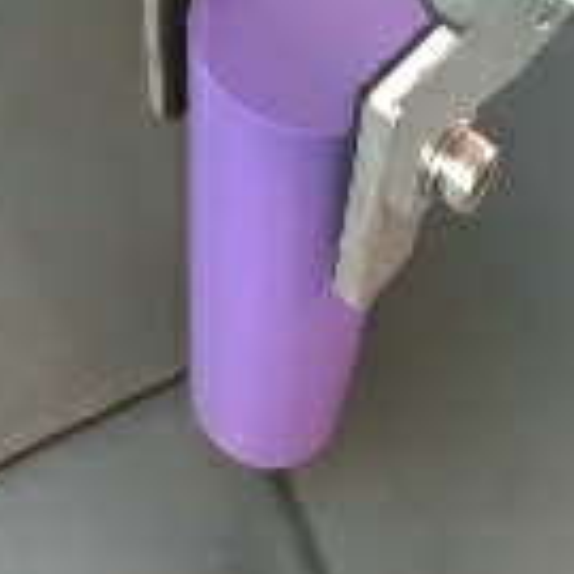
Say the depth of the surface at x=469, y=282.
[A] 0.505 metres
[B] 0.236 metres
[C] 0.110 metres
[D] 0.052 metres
B
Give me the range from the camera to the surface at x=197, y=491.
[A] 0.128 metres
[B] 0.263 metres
B
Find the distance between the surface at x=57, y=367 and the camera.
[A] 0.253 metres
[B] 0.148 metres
A
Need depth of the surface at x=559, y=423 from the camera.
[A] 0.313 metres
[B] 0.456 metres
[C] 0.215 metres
C
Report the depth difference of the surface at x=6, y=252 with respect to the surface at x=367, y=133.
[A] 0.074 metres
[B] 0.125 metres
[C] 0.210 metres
B
